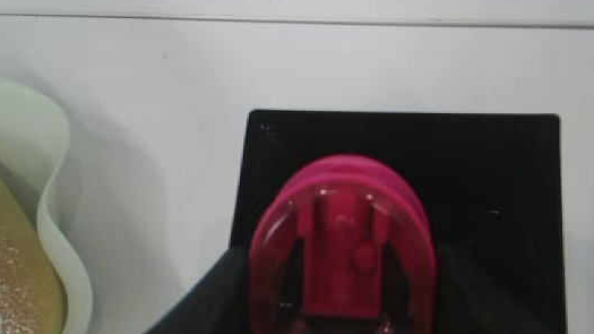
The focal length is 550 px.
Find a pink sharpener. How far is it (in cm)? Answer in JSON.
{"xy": [342, 258], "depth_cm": 10.7}
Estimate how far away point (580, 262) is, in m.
0.215
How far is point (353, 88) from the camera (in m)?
0.251
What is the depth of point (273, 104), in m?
0.255
